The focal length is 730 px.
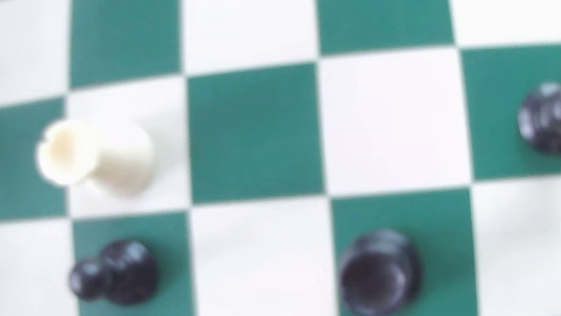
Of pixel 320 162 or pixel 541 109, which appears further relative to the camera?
pixel 320 162

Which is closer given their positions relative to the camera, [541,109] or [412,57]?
[541,109]

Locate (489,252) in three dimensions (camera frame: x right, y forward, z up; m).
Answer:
(0.054, 0.181, -0.024)

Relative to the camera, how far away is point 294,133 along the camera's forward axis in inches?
7.62

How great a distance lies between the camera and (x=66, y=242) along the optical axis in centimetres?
20.4

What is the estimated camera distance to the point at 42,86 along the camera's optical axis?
0.210m

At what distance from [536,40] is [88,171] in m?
0.121

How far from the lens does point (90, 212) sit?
20.3cm

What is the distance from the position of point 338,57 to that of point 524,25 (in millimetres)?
52

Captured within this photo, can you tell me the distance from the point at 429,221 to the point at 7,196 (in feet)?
0.411

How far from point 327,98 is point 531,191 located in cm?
5.9

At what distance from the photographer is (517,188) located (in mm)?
181

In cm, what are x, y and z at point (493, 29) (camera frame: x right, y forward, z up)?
(5.7, 18.6, 3.6)

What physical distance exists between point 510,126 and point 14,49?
0.150 meters

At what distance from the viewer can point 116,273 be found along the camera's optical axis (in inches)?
6.95

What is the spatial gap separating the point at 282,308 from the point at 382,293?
0.140 feet

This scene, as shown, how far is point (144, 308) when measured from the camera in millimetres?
197

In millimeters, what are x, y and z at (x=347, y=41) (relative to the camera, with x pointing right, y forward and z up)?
(18, 194, 32)

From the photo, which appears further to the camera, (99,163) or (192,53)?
(192,53)

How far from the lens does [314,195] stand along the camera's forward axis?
0.626 feet

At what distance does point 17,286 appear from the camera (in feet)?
0.674
